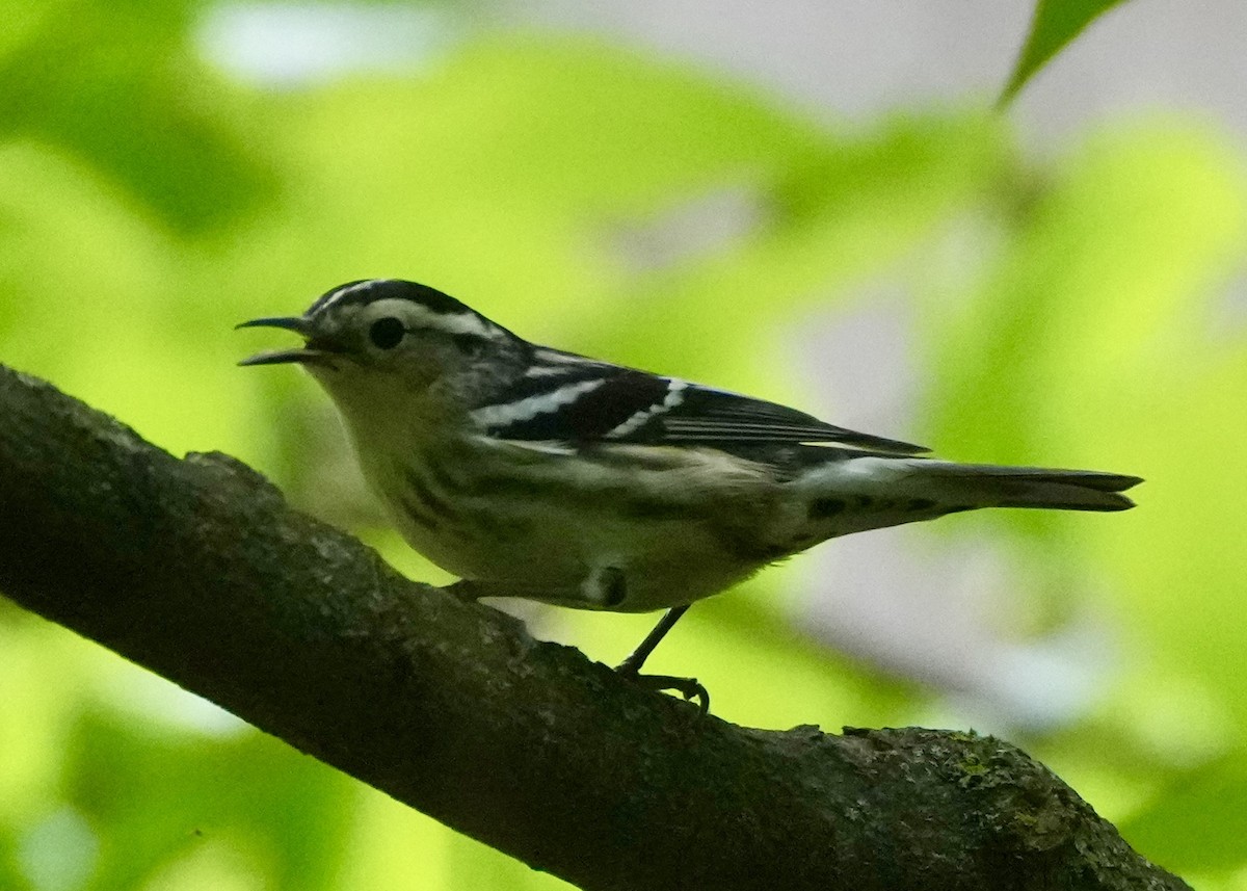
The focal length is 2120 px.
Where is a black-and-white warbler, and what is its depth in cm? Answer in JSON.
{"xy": [607, 461], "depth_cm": 28.3}
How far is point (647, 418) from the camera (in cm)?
29.6
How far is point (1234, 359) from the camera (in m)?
0.255
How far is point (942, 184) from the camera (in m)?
0.289
